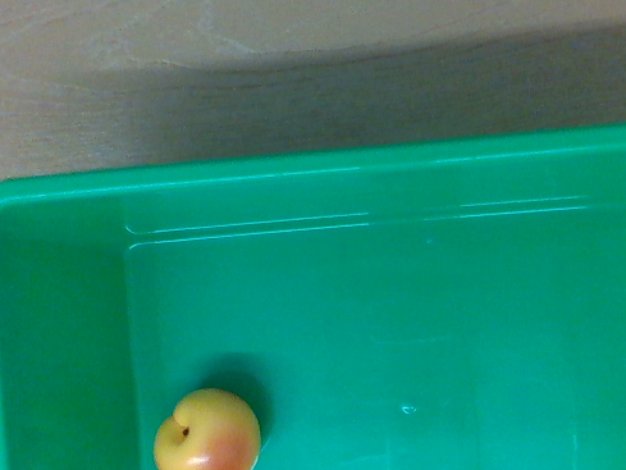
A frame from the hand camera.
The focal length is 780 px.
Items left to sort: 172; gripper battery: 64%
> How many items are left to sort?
172 items
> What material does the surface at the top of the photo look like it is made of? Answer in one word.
Wood
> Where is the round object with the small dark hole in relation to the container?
The yellow and reddish fruit is inside the green bin.
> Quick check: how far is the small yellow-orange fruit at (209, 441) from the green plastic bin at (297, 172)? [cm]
approximately 17.3 cm
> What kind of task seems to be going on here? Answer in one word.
Picking
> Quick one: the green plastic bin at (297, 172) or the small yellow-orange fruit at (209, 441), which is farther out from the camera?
the small yellow-orange fruit
